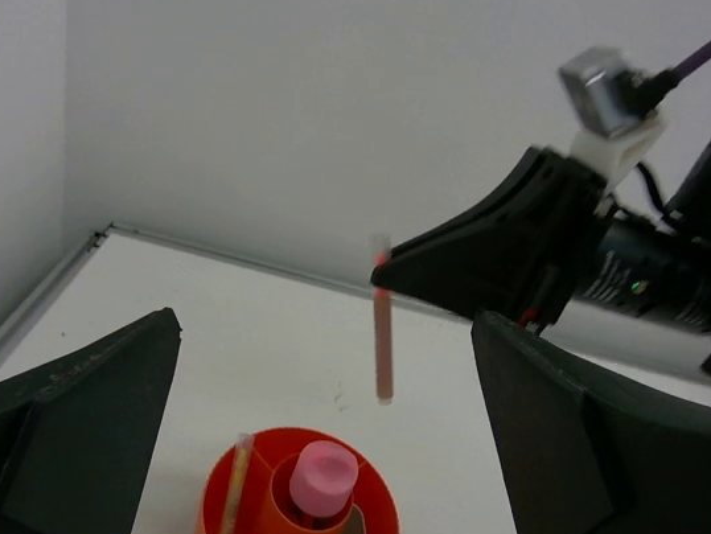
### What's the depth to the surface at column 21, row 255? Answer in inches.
The camera is 28.2in from the surface at column 21, row 255.

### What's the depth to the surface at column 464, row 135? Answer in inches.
The camera is 30.2in from the surface at column 464, row 135.

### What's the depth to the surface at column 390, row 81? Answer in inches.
The camera is 28.7in from the surface at column 390, row 81.

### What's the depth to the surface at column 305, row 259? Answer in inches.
The camera is 34.4in from the surface at column 305, row 259.

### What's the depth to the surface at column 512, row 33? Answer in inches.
The camera is 27.4in from the surface at column 512, row 33.

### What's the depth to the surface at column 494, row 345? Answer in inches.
The camera is 5.1in from the surface at column 494, row 345.

